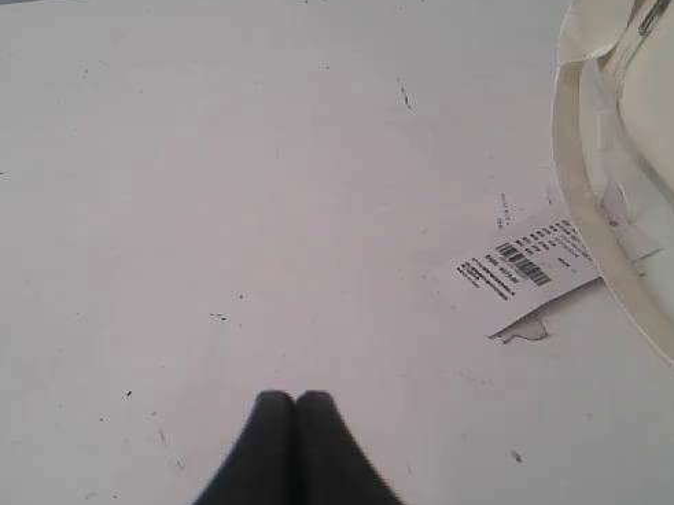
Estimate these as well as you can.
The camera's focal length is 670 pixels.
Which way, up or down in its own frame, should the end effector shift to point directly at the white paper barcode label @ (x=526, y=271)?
down
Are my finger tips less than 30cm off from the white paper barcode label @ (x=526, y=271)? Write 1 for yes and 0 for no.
1
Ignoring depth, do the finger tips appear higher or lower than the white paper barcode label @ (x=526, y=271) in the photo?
lower
